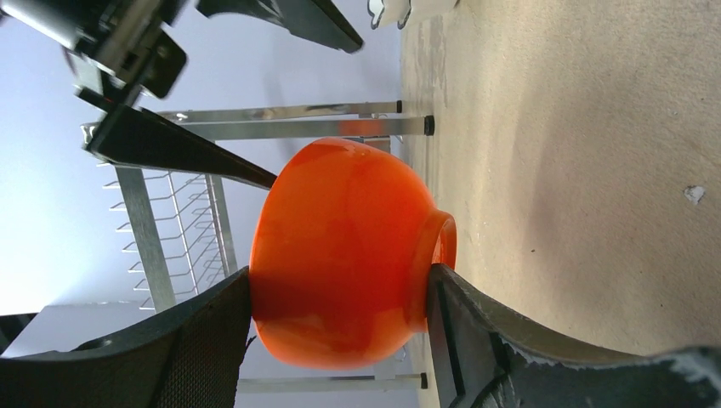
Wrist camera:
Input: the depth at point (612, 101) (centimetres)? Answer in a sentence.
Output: The range from the camera to point (612, 101) is 13.0 cm.
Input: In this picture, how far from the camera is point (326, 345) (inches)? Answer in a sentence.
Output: The depth of point (326, 345) is 5.1 in.
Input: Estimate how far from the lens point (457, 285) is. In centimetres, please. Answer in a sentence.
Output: Relative to the camera, point (457, 285) sits at a depth of 11.4 cm.
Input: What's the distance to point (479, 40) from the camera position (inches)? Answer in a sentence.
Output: The distance from the camera to point (479, 40) is 10.1 in.
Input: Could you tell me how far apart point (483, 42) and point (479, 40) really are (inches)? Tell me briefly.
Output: Straight-line distance, point (483, 42) to point (479, 40): 0.3 in.
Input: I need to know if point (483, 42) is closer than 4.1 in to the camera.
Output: No.
